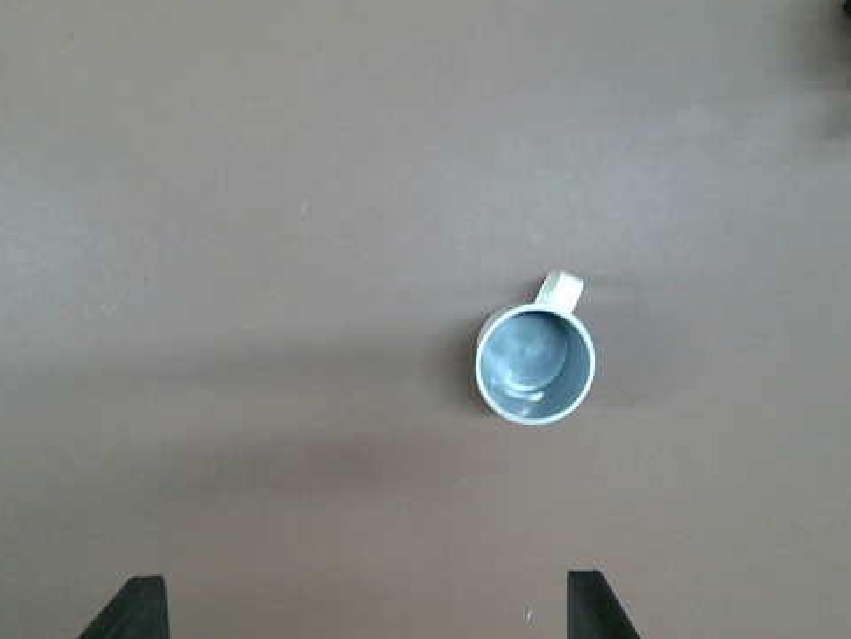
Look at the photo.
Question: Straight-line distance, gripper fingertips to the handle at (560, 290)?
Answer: 401mm

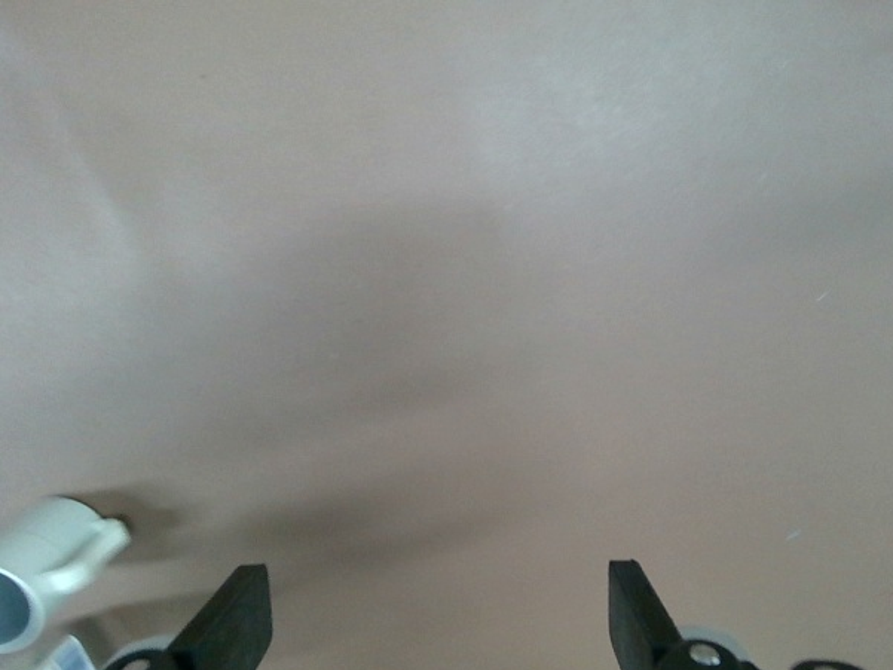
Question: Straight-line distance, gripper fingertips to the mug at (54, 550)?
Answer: 444mm

